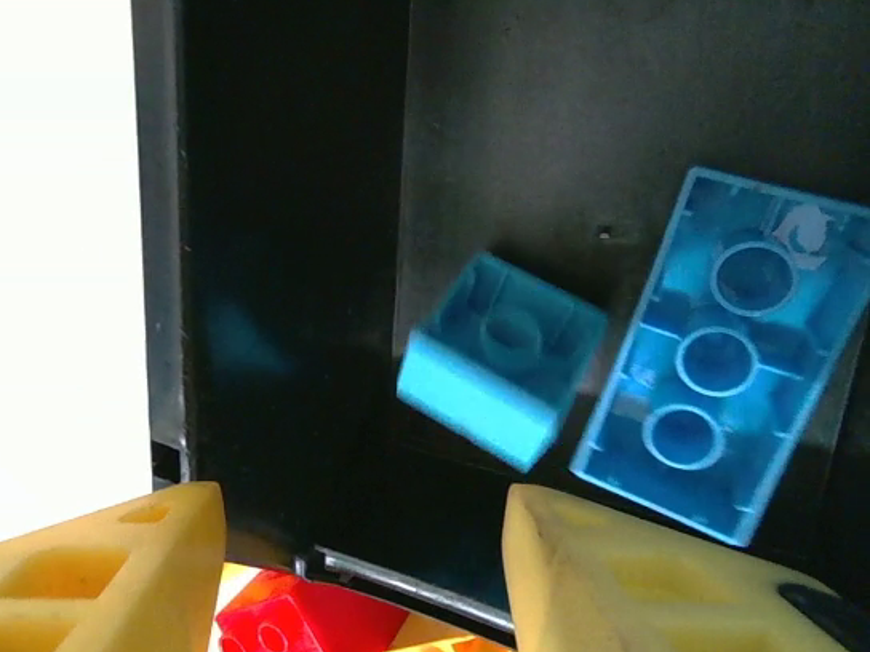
Would the long blue lego at [718, 369] need to move right to be level horizontally with the gripper, the gripper staying put?
[A] No
[B] Yes
=> [A] No
To widen the gripper's gap from the small blue lego at [502, 358], is a move to the left or to the right needed?
[A] right
[B] left
=> [B] left
Hey, if I want the gripper to keep clear of the long blue lego at [718, 369], should it head down or up in the picture?
[A] up
[B] down
=> [B] down
